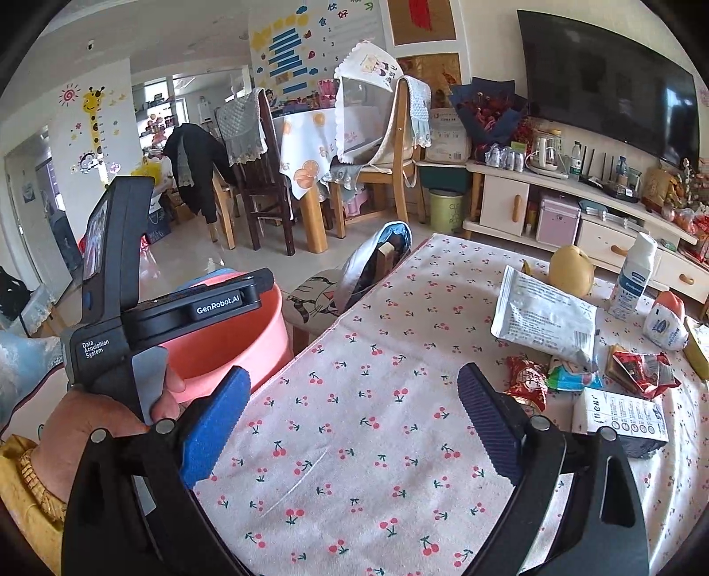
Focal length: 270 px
From where this photo was taken, how far away is the surface at column 570, row 231? Tell me briefly. Answer: About 0.995 meters.
Determine whether the yellow pear seen at column 569, row 270 or the bucket seen at column 231, row 346 is closer to the camera. Answer in a sentence. Answer: The yellow pear is nearer.
Could you figure out which of the surface at column 362, row 172 and the white pouch seen at column 545, row 319 is farther away? Answer in a sentence. Answer: The farther one is the surface at column 362, row 172.
Depth-wise, the surface at column 487, row 96 or the cherry-print tablecloth seen at column 390, row 363: which comes first? Tell me briefly. Answer: Looks like the cherry-print tablecloth seen at column 390, row 363.
what depth is the surface at column 419, row 397 at
Answer in a sentence. Answer: I'd say 0.246 meters.
Can you tell how far the surface at column 515, row 293 is from the camera? Tell me briefly. Answer: Roughly 0.264 meters.
How far would I have to move to get from the white pouch seen at column 545, row 319 to the surface at column 287, row 427 in a straight line? Tell me briefly. Answer: 0.283 meters or so.
